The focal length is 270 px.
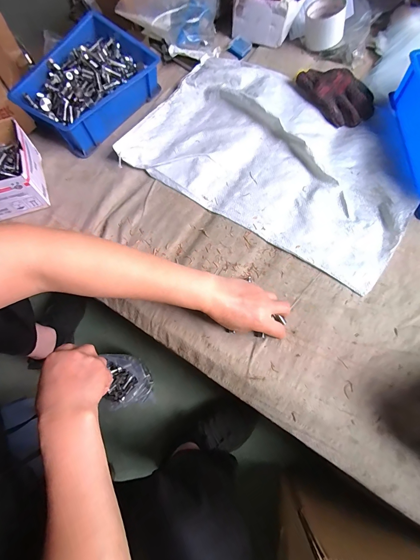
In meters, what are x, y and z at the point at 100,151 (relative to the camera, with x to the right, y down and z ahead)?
(-0.226, -0.265, 0.558)

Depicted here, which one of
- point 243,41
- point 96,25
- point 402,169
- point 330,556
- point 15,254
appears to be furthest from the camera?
point 243,41

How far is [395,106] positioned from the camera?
1.763 feet

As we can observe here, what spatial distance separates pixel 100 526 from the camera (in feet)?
0.73

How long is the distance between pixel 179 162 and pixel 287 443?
642 millimetres

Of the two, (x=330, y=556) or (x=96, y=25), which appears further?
(x=96, y=25)

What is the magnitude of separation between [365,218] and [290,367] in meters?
0.30

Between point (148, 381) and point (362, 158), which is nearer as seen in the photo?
point (362, 158)

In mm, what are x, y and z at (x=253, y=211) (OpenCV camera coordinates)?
(79, -125, 490)

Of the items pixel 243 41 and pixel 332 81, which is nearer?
pixel 332 81

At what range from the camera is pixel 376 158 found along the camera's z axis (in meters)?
0.51

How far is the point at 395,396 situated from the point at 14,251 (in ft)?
1.60

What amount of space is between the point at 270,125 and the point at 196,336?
0.45 m

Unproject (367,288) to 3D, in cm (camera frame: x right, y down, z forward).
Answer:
(25.0, 1.4, 42.9)

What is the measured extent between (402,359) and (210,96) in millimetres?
625

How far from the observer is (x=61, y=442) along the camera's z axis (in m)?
0.25

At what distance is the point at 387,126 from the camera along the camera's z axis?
0.54m

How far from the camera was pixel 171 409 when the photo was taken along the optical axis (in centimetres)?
66.2

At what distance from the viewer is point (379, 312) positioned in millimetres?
421

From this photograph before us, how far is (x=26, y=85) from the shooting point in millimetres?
542

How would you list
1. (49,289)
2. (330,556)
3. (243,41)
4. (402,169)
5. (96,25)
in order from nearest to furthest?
(49,289), (330,556), (402,169), (96,25), (243,41)

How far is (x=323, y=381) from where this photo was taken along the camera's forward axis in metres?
0.39
